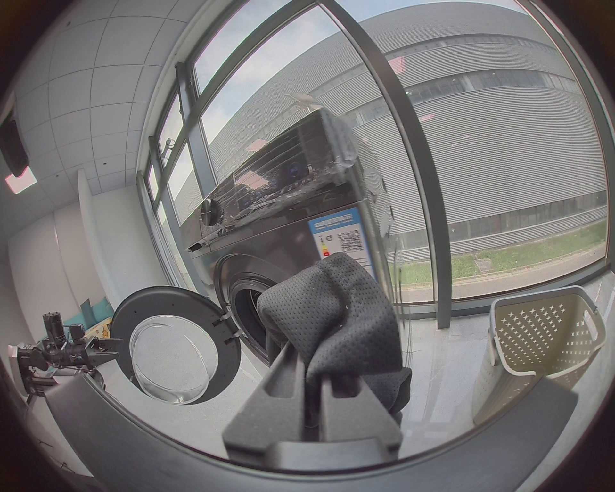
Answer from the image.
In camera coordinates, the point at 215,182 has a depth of 53.0 inches.
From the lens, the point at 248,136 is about 40.7 inches away.
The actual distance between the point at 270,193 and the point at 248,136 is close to 45.2 inches.
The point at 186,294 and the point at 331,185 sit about 20.5 inches from each other.
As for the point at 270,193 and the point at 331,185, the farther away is the point at 270,193.
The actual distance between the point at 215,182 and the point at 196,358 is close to 55.8 inches.
